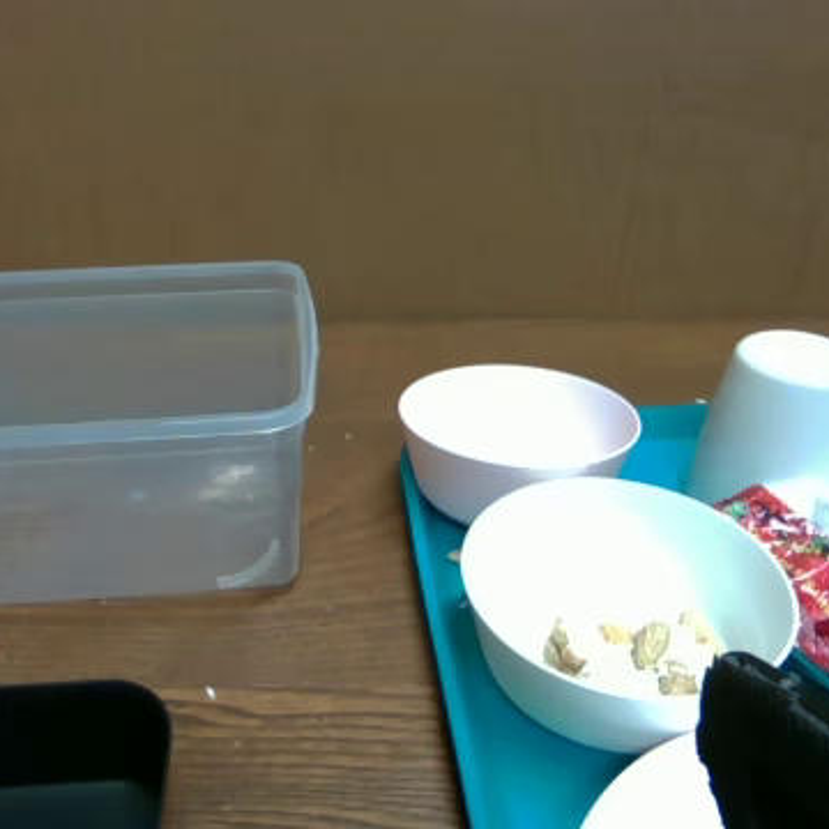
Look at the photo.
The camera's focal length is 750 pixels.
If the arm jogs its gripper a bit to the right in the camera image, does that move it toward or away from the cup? toward
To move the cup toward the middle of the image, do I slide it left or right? left
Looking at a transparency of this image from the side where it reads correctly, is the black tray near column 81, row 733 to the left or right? left
